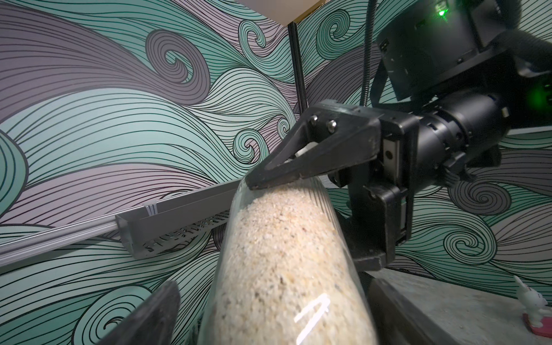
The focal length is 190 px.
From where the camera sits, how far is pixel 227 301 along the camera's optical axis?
0.077m

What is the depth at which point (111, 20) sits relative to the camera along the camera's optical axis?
0.408 metres

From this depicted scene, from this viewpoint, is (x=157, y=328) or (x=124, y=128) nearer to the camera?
(x=157, y=328)

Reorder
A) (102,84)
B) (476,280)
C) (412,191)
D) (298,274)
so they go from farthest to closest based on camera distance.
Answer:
(476,280) > (102,84) > (412,191) > (298,274)

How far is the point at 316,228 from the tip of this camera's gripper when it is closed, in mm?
34

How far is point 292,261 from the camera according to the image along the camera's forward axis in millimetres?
81

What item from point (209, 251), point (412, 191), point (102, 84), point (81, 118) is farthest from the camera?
point (209, 251)

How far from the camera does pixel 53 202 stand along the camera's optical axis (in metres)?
0.338

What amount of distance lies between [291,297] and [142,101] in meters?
0.517

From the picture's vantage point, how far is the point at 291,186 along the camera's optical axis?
0.398 ft

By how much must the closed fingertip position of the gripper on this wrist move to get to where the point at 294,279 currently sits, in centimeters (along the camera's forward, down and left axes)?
(-2.0, -1.3, -0.8)

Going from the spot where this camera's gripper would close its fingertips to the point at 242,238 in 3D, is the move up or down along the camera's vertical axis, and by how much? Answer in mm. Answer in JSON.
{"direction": "up", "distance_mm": 21}

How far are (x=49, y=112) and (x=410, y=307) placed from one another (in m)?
0.540

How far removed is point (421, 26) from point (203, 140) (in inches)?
19.60

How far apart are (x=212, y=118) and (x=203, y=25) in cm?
25.3

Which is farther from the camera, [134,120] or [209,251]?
[209,251]

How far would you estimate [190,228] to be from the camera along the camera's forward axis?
35.6cm

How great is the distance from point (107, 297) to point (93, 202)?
182 millimetres

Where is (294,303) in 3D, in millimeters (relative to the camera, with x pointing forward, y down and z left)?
(69, 43, -8)

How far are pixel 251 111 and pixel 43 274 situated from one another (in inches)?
23.25

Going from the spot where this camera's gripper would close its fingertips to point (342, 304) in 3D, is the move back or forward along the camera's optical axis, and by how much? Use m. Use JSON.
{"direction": "back", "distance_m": 0.022}

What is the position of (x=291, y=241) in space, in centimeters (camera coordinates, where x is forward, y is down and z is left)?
(8.9, 2.8, -0.9)

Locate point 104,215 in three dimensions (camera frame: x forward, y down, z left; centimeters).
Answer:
(36.3, 6.8, 31.5)

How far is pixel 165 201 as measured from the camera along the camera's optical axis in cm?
43.1

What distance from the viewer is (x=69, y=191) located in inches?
13.88

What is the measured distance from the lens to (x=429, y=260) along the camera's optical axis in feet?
2.180

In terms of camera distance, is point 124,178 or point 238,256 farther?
point 124,178
